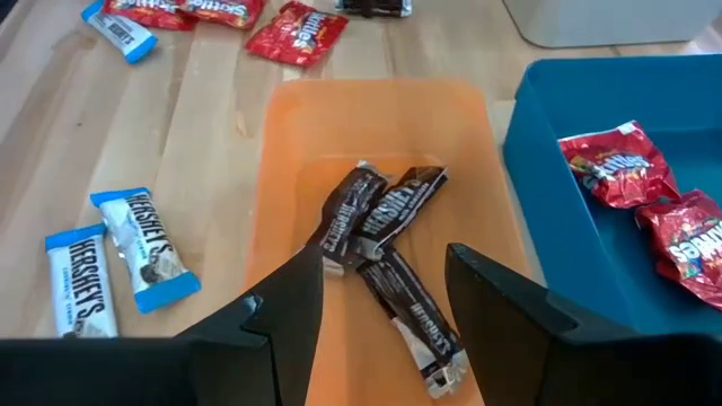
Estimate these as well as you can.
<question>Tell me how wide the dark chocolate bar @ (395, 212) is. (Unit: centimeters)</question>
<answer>2.5</answer>
